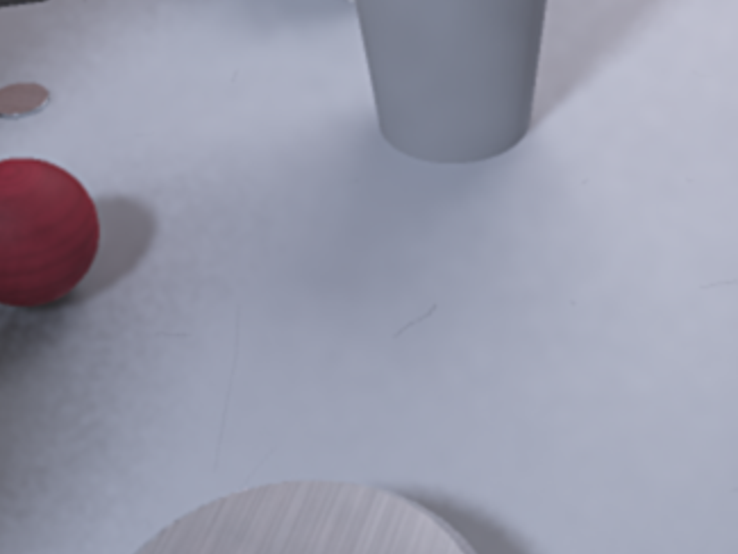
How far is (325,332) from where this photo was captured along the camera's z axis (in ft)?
1.369

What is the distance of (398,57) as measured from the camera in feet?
1.490

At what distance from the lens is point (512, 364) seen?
0.402m

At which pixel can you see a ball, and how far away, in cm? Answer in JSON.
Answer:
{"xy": [21, 232], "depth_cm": 40.6}

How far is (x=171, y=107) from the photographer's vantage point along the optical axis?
51.4 cm

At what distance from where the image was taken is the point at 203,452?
0.384 meters
